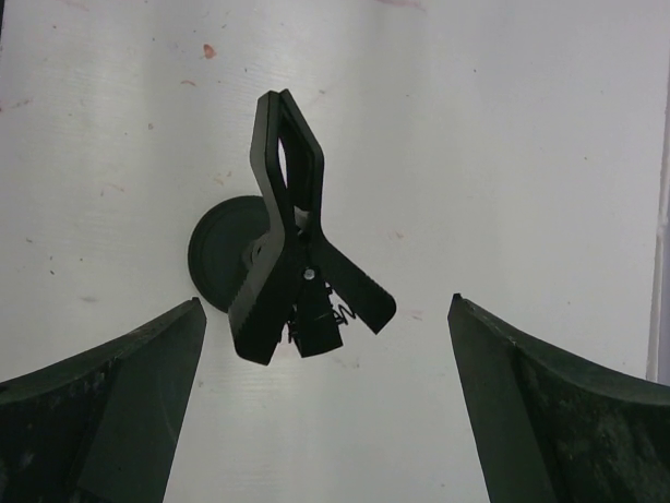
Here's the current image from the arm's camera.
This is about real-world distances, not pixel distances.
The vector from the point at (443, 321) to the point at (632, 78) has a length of 38 cm.
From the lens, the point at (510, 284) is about 46 cm away.
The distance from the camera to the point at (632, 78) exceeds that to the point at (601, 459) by 45 cm.
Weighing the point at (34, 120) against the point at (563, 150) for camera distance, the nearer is the point at (34, 120).
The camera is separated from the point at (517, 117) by 47 cm.
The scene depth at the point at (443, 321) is 44 cm.
